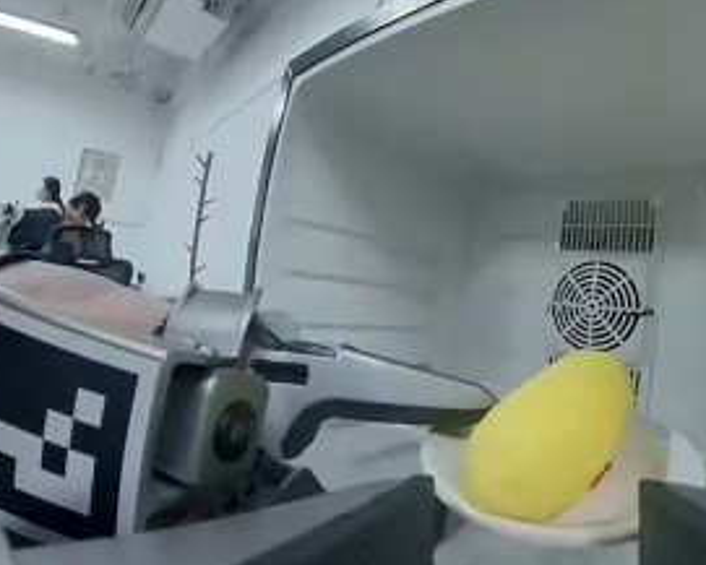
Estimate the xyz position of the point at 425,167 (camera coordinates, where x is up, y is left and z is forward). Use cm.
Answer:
(11.7, -6.8, 39.5)

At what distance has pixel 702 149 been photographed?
205 mm

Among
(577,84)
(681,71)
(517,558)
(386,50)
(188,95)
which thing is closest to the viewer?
(681,71)

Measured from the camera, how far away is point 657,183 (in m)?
0.250

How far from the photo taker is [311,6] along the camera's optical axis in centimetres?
196.2

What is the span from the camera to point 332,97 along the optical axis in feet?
1.027

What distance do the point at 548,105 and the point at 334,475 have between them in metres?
0.355

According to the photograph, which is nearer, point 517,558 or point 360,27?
point 360,27

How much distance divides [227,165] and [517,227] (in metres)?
2.130

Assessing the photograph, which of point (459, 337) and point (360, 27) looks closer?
point (360, 27)

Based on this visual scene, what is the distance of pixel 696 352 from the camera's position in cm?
21.6

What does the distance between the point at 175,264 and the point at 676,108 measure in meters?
2.926

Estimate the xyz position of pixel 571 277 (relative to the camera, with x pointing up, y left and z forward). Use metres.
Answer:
(0.005, -0.187, 0.307)

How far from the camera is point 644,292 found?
0.253m

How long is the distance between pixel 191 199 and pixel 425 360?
8.309ft

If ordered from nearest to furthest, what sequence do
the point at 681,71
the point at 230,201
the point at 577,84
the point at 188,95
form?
the point at 681,71, the point at 577,84, the point at 230,201, the point at 188,95

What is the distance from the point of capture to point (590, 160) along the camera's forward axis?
0.291m

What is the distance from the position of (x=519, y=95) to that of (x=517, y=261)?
0.566 ft

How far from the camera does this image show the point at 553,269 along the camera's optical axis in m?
0.327

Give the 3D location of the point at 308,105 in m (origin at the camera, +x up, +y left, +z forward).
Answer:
(0.140, 0.042, 0.322)

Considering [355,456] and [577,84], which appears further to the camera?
[355,456]

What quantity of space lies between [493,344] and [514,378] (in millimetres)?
41

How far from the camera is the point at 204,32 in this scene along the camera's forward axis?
2893mm
